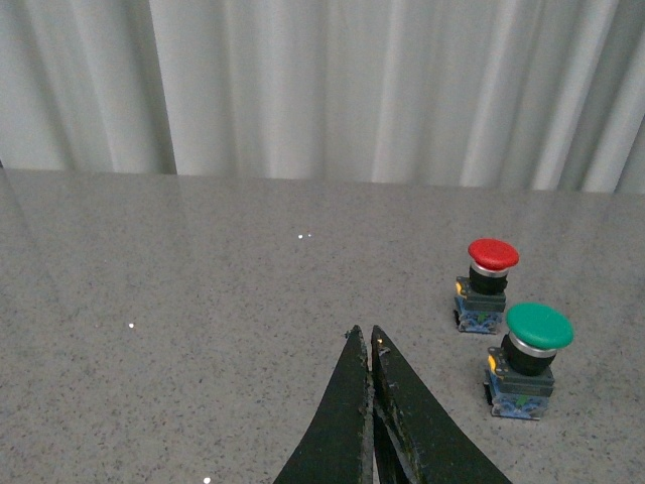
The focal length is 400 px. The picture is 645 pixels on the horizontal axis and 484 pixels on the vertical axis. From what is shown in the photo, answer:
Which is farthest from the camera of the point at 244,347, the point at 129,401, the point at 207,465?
the point at 244,347

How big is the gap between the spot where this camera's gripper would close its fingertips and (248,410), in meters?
0.199

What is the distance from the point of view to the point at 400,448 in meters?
0.067

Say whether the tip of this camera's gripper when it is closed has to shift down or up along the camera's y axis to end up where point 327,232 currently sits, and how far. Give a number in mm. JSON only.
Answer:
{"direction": "up", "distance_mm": 40}

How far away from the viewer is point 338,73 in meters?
0.580

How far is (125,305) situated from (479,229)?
0.410 meters

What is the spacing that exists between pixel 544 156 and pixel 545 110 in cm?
6.8

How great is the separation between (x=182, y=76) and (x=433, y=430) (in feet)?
2.023

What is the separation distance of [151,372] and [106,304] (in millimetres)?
106

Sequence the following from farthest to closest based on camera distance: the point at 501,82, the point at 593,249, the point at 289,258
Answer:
the point at 501,82 > the point at 593,249 > the point at 289,258

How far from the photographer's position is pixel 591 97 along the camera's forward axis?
0.574 m

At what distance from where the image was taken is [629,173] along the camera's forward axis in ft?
2.037

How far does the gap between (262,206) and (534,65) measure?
0.428 m

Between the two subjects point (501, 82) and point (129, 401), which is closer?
point (129, 401)

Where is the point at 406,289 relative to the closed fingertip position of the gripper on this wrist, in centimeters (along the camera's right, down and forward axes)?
(7.3, 1.9, 29.0)

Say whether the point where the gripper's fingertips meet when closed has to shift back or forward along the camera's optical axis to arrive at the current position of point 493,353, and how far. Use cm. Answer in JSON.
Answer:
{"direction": "forward", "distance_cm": 16.2}

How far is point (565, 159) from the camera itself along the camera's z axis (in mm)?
617

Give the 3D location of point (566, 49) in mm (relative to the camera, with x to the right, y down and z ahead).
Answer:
(332, -268, 540)

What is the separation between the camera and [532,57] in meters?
0.552

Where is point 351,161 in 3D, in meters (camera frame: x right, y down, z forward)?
(0.046, -0.137, 0.643)

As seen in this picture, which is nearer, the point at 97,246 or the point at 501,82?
the point at 97,246

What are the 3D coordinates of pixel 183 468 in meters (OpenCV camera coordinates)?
(-0.081, 0.130, 0.235)

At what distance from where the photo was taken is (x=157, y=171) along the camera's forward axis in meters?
0.676

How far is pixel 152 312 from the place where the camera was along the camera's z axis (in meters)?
0.356

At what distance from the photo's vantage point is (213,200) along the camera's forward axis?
56.7 cm

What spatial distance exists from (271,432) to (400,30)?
1.654 feet

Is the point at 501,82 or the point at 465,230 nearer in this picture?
the point at 465,230
